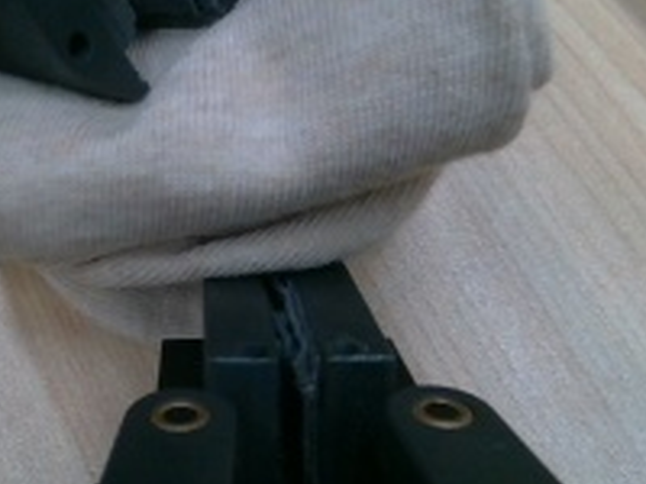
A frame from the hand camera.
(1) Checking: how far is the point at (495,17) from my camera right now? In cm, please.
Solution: The camera is 7.3 centimeters from the point at (495,17).
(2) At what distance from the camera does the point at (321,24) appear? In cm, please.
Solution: I'd estimate 7.7 centimeters.
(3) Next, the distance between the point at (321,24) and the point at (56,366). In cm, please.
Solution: I'd say 6.7 centimeters.
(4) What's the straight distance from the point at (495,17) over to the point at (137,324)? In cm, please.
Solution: roughly 6.2 centimeters
